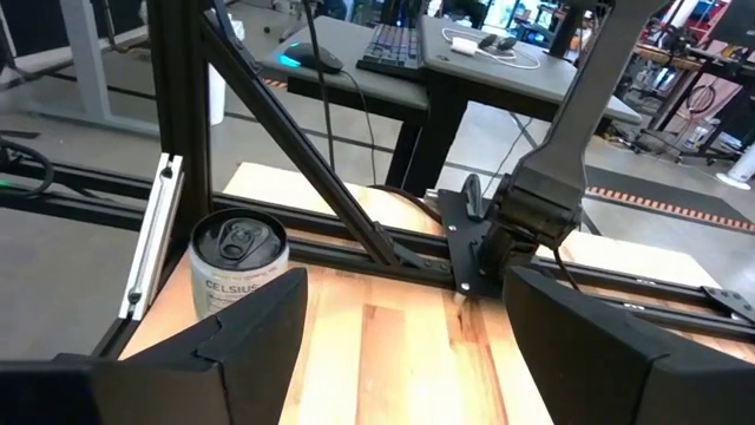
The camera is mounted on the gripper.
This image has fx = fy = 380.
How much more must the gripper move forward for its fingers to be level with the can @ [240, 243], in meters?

0.107

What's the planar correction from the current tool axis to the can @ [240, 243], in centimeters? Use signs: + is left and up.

(8.9, -3.9)

